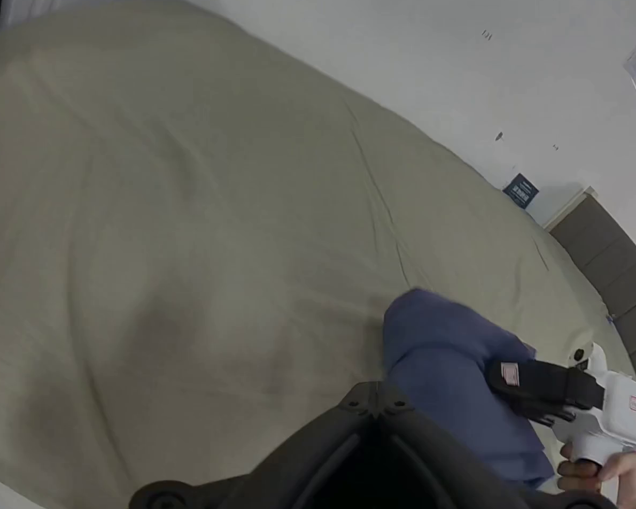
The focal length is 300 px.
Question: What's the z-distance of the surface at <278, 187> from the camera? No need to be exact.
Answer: Approximately 33 centimeters.

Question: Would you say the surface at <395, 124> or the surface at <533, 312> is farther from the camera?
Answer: The surface at <395, 124> is farther.

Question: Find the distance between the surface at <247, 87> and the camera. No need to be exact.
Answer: Approximately 48 centimeters.

